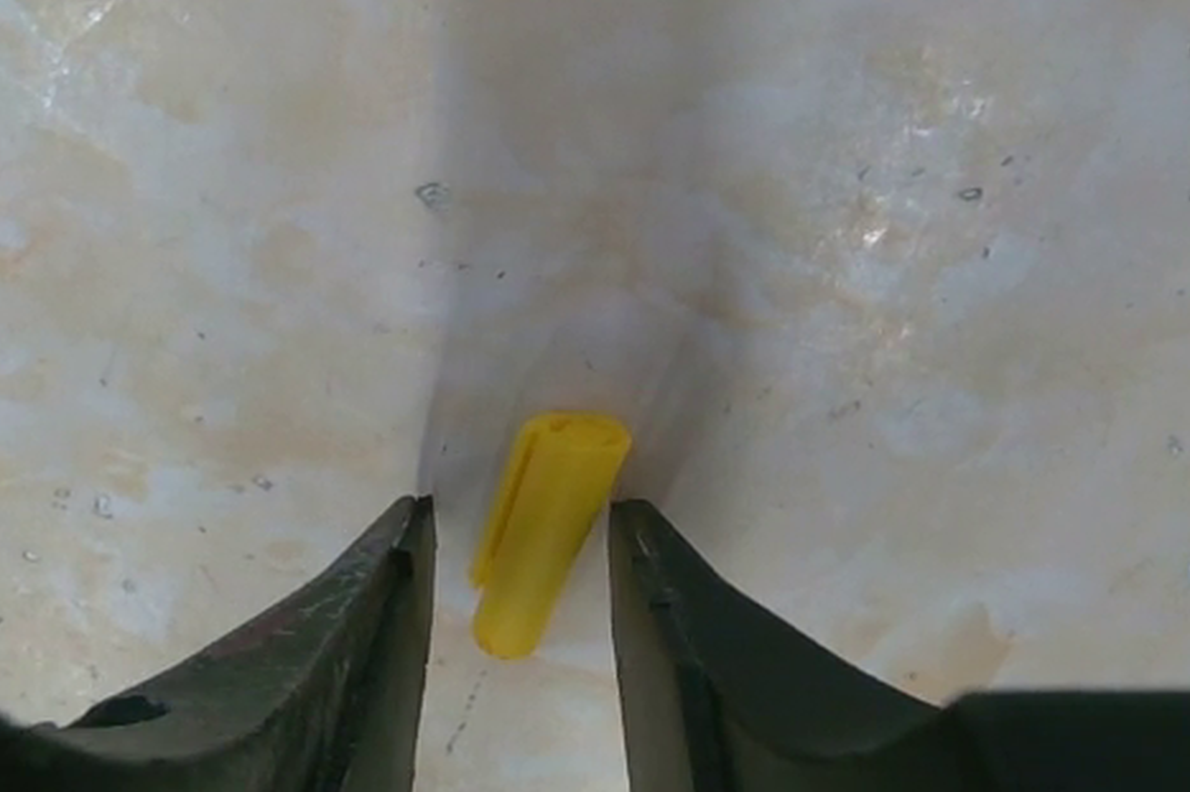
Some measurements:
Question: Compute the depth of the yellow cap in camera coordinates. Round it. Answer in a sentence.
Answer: The yellow cap sits about 14 cm away.

